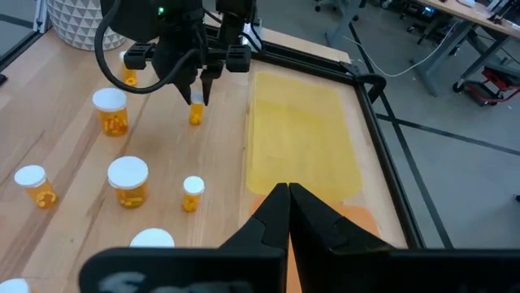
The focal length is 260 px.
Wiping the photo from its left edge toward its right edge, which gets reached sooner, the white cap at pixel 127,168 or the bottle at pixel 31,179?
the bottle
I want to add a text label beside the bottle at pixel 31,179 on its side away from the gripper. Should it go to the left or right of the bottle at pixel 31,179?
left
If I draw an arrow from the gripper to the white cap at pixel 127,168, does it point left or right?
left
